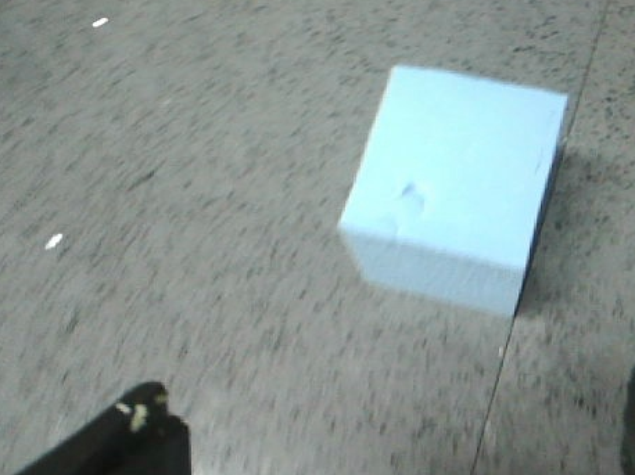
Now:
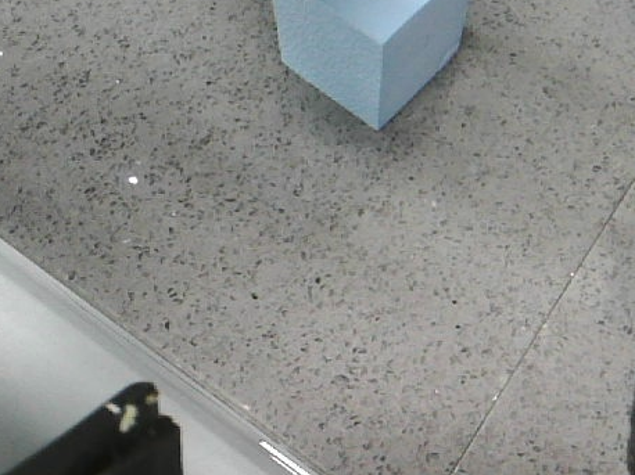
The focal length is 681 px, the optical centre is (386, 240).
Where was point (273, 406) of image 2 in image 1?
out of view
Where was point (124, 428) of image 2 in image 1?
on the gripper
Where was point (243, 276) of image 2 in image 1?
hidden
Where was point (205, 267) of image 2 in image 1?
hidden
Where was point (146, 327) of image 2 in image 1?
out of view
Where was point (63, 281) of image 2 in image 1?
out of view
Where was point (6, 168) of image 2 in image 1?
out of view
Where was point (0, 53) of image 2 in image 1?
out of view
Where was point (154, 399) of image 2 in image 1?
on the gripper
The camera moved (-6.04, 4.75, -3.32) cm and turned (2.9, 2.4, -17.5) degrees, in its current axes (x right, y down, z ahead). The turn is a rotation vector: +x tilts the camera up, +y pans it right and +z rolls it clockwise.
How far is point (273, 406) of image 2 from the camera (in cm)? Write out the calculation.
In image 1: out of view, so can't triangulate
Depth ≈ 25.7 cm
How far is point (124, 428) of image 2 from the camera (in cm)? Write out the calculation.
In image 1: it moves with the camera, so can't triangulate
Depth ≈ 9.7 cm
